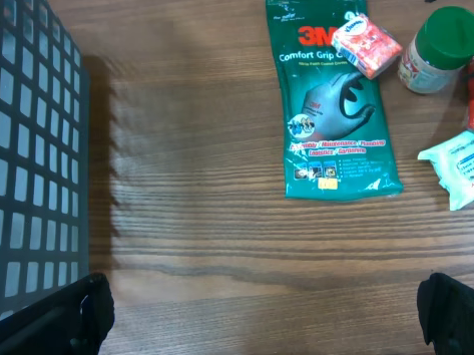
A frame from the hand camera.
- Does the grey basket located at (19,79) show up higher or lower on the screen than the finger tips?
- higher
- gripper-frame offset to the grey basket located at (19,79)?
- left: 206 millimetres; up: 26 millimetres; forward: 200 millimetres
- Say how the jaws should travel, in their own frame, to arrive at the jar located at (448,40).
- right: 190 millimetres; up: 50 millimetres; forward: 304 millimetres
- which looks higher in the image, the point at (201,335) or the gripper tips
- the gripper tips
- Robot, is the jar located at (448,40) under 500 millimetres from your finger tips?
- yes
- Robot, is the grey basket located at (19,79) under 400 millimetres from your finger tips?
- yes
